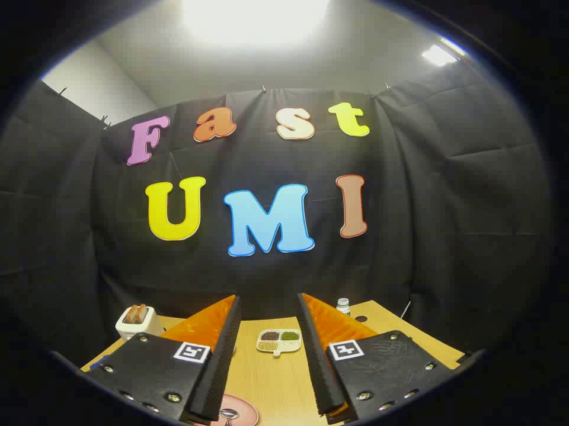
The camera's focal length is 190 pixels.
Prompt: What distance is the white toaster at pixel [137, 323] from the camera at in centimetres? Answer in JSON.
Response: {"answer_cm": 34.6}

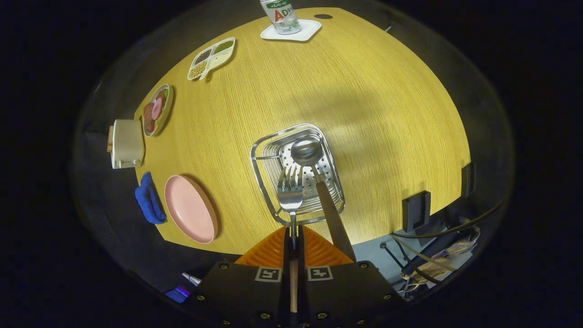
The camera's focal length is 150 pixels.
Prompt: What distance is the pink plate at pixel [189, 207] from the camera at in centimetres? Answer in JSON.
Response: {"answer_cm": 29.2}

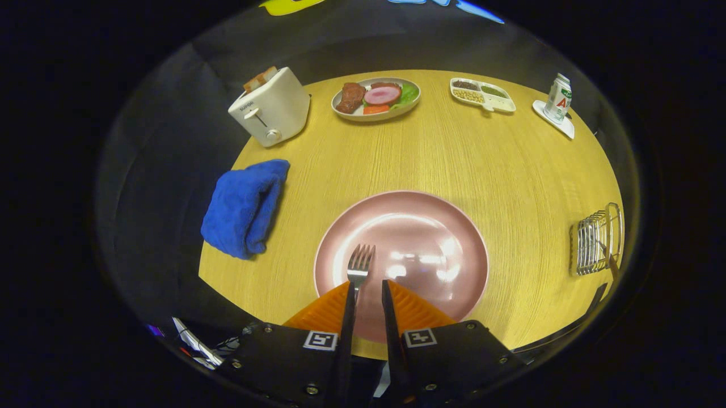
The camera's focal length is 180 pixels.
Prompt: What distance is the round wooden table at pixel [431, 153] from the camera at in centimetres? Answer in JSON.
Response: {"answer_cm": 26.9}

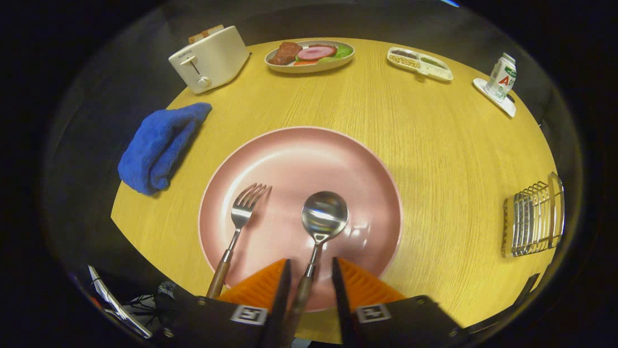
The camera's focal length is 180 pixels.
Prompt: What distance is the fork at pixel [237, 232] from the camera at in centimetres? Answer in JSON.
Response: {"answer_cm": 15.8}

